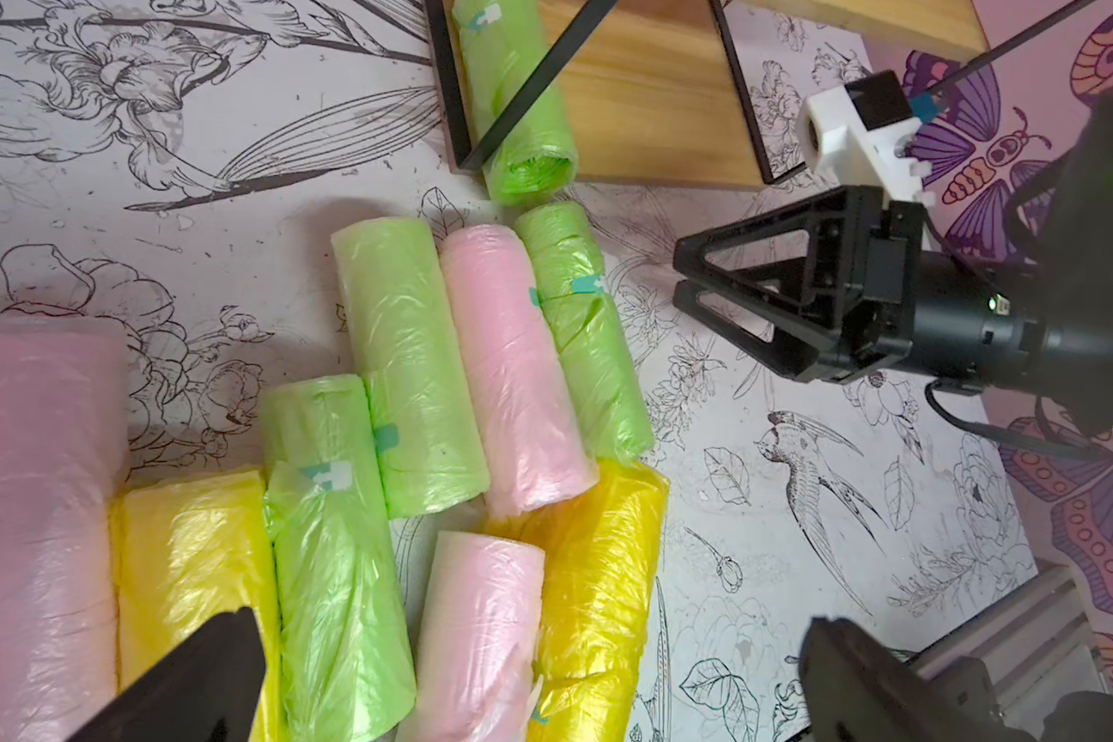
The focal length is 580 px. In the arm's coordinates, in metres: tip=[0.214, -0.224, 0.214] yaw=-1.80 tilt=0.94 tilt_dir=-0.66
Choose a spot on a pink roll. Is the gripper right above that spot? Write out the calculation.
Pink roll: pixel (542, 469)
Going straight down, the gripper lands at: (337, 592)
Gap right in the picture ~ 0.094 m
Gap up in the picture ~ 0.050 m
Picture right, in the arm's axes = (cos(yaw), sin(yaw)) = (cos(-1.80), sin(-1.80)) = (-0.227, -0.974)
Picture up, in the arm's axes = (-sin(yaw), cos(yaw)) = (0.974, -0.227)
Move = gap right * picture right + gap up * picture up = 0.094 * (-0.227, -0.974) + 0.050 * (0.974, -0.227) = (0.027, -0.103) m
New position = tip + move = (0.214, -0.224) + (0.027, -0.103) = (0.241, -0.327) m
Distance to move = sqrt(0.027**2 + (-0.103)**2) = 0.106 m
Lined up (within 0.02 m)? 0.106 >= 0.02, so no
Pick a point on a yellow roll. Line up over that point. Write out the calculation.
Yellow roll: pixel (593, 533)
Going straight down, the gripper lands at: (337, 592)
Gap right in the picture ~ 0.125 m
Gap up in the picture ~ 0.021 m
Picture right, in the arm's axes = (cos(yaw), sin(yaw)) = (cos(-1.80), sin(-1.80)) = (-0.227, -0.974)
Picture up, in the arm's axes = (-sin(yaw), cos(yaw)) = (0.974, -0.227)
Move = gap right * picture right + gap up * picture up = 0.125 * (-0.227, -0.974) + 0.021 * (0.974, -0.227) = (-0.008, -0.127) m
New position = tip + move = (0.214, -0.224) + (-0.008, -0.127) = (0.206, -0.351) m
Distance to move = sqrt((-0.008)**2 + (-0.127)**2) = 0.127 m
Lined up already (within 0.02 m)? 0.127 >= 0.02, so no
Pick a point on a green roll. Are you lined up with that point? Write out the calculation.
Green roll: pixel (554, 229)
Going straight down, the gripper lands at: (337, 592)
Gap right in the picture ~ 0.102 m
Gap up in the picture ~ 0.177 m
Picture right, in the arm's axes = (cos(yaw), sin(yaw)) = (cos(-1.80), sin(-1.80)) = (-0.227, -0.974)
Picture up, in the arm's axes = (-sin(yaw), cos(yaw)) = (0.974, -0.227)
Move = gap right * picture right + gap up * picture up = 0.102 * (-0.227, -0.974) + 0.177 * (0.974, -0.227) = (0.149, -0.140) m
New position = tip + move = (0.214, -0.224) + (0.149, -0.140) = (0.363, -0.364) m
Distance to move = sqrt(0.149**2 + (-0.140)**2) = 0.204 m
Lined up (within 0.02 m)? 0.204 >= 0.02, so no
